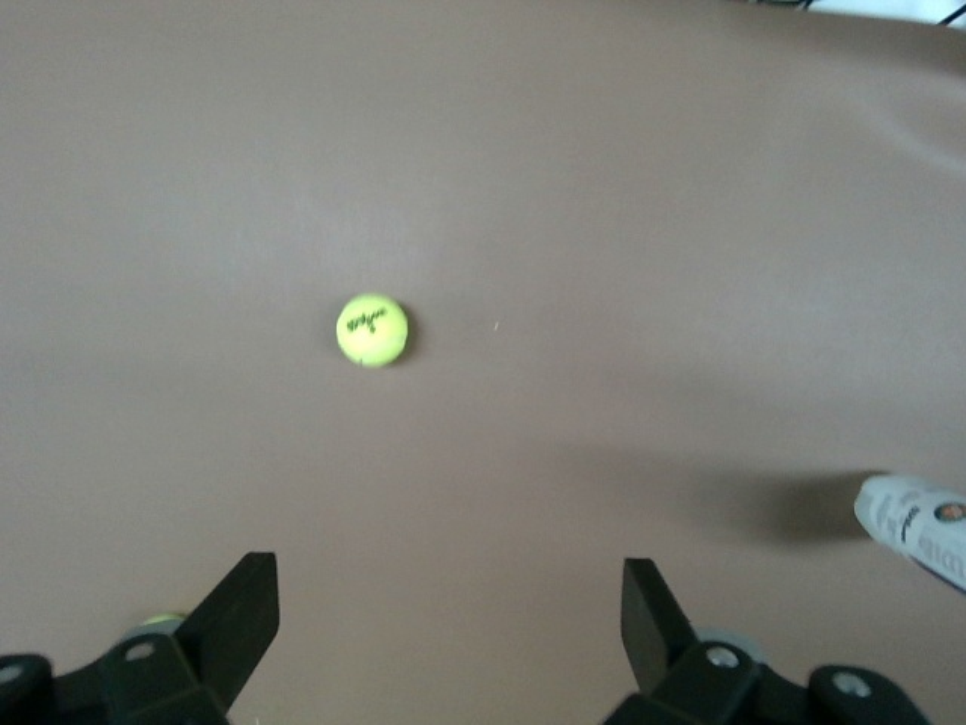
Edge to edge, how wide is the ball seen at (373,325)?

6.7 cm

depth from camera for the ball seen at (373,325)

55.7 cm

